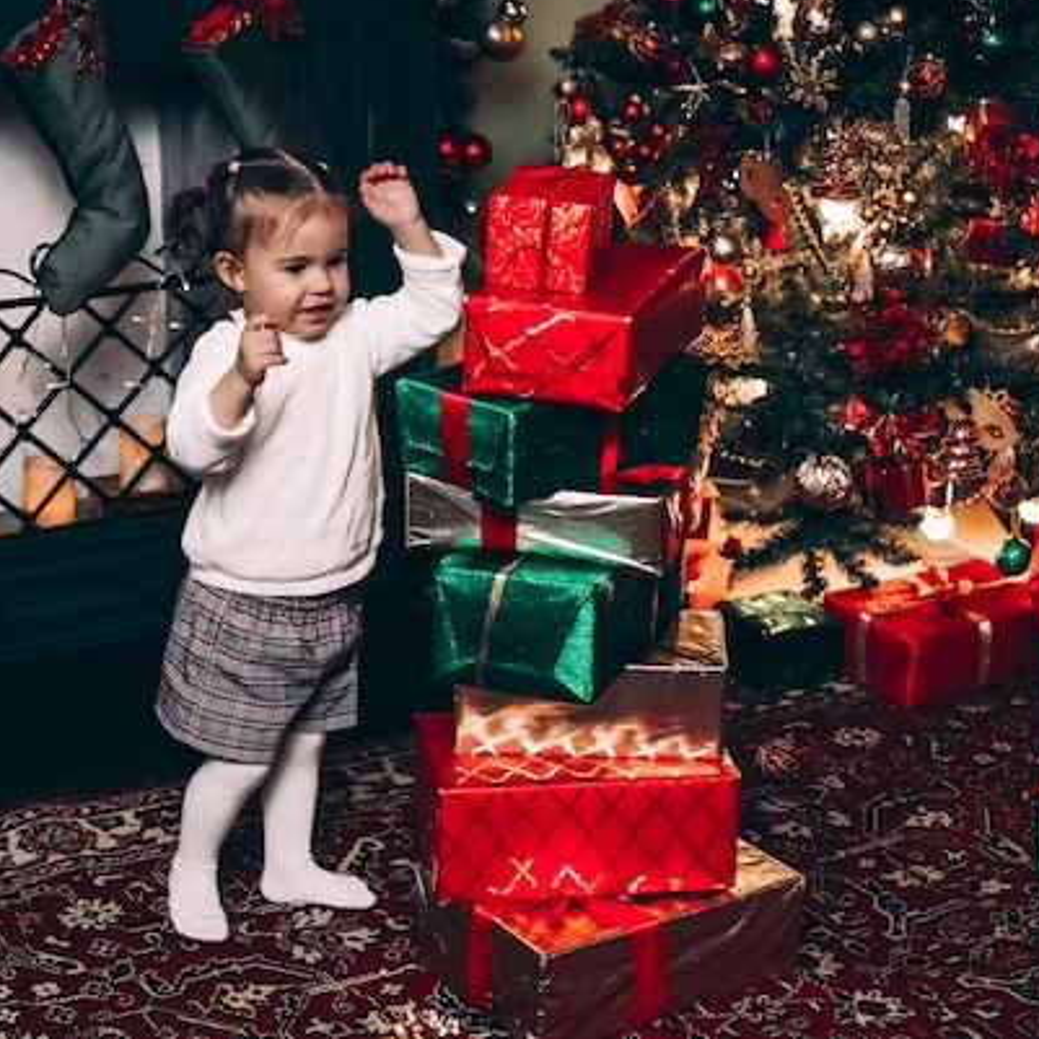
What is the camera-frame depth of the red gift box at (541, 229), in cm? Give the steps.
Opposite edges: (484, 228), (614, 228)
Actual size across the line of sight ≈ 17.0 cm
Size in pixels = 614 - 484 = 130 px
Focal length ≈ 2130 px
Distance = focal length * actual size / size in pixels = 2130 * 17.0 / 130 = 278.5 cm
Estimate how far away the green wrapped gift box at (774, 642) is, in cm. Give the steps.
Opposite edges: (726, 642), (843, 642)
Actual size across the line of sight ≈ 22.2 cm
Size in pixels = 843 - 726 = 117 px
Distance = focal length * actual size / size in pixels = 2130 * 22.2 / 117 = 404.2 cm
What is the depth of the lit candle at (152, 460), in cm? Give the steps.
Opposite edges: (146, 414), (146, 495)
Actual size across the line of sight ≈ 17.3 cm
Size in pixels = 495 - 414 = 81 px
Distance = focal length * actual size / size in pixels = 2130 * 17.3 / 81 = 454.9 cm
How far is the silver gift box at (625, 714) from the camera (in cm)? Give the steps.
Opposite edges: (456, 689), (726, 689)
Actual size across the line of sight ≈ 37.2 cm
Size in pixels = 726 - 456 = 270 px
Distance = focal length * actual size / size in pixels = 2130 * 37.2 / 270 = 293.5 cm
